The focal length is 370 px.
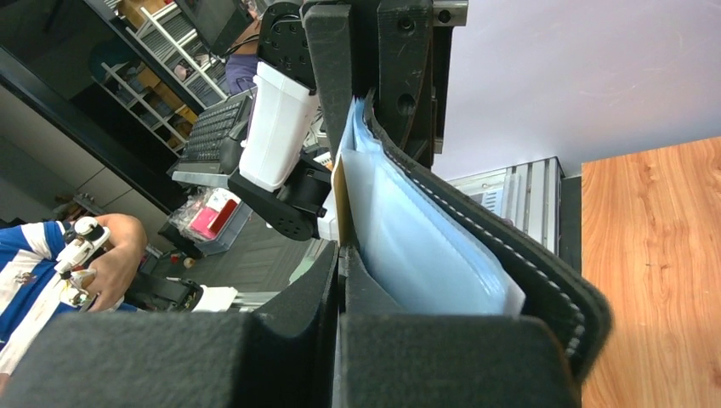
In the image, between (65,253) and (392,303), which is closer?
(392,303)

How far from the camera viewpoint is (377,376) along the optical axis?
30 millimetres

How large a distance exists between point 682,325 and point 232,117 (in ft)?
2.202

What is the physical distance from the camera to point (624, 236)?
0.491 metres

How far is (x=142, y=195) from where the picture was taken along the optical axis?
12.552 ft

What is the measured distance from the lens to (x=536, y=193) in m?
0.634

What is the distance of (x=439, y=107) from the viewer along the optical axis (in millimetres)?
198

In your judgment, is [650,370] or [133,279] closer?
[650,370]

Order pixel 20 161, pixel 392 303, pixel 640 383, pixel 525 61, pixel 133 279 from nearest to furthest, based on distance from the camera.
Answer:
pixel 392 303
pixel 640 383
pixel 525 61
pixel 133 279
pixel 20 161

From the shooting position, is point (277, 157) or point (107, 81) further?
point (107, 81)

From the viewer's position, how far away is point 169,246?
13.563 ft

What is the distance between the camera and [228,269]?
10.458 feet

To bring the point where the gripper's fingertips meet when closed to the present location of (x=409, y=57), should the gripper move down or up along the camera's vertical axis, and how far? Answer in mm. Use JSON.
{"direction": "up", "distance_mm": 82}

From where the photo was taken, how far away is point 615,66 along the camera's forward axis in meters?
0.520

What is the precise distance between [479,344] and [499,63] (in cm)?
63.1

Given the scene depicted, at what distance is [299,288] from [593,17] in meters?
0.582

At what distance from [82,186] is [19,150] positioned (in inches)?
23.62

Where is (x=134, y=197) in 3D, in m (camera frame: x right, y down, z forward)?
(-2.337, -0.046, 3.816)

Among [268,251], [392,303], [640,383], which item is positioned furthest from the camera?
[268,251]

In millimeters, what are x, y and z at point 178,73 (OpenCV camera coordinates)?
(-1965, -1416, 4004)

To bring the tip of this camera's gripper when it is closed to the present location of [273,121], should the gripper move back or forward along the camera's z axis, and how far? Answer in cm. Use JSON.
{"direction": "forward", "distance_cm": 21.1}

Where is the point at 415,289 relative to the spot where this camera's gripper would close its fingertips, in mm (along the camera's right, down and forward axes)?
(21, 4, -52)

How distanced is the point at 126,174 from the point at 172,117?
102.1 cm

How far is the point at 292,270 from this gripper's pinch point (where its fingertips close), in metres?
2.485

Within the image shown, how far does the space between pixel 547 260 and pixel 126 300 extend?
1.056 metres

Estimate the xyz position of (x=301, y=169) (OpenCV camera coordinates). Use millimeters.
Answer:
(-72, -42, 476)

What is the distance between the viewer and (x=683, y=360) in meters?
0.369
